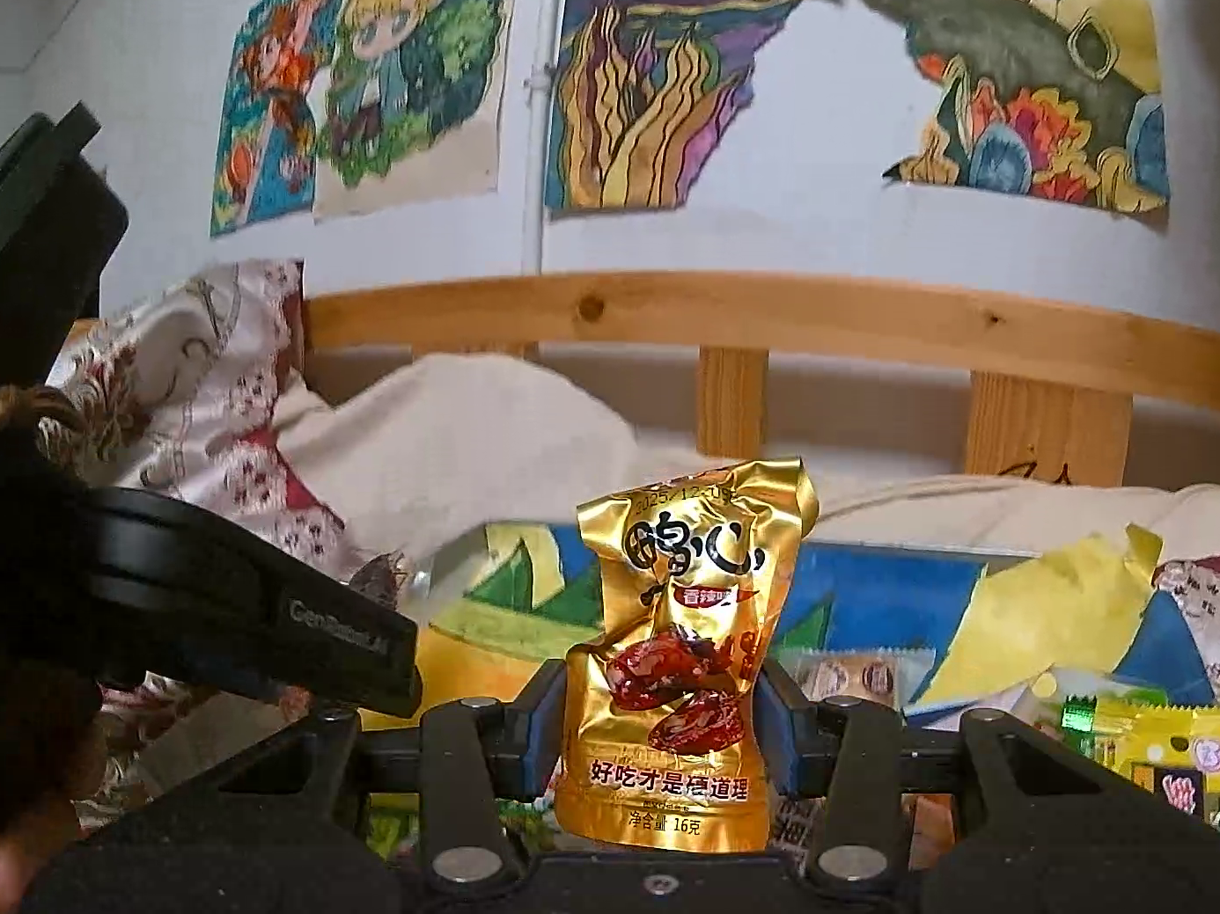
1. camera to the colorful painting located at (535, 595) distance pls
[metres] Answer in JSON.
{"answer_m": 0.347}
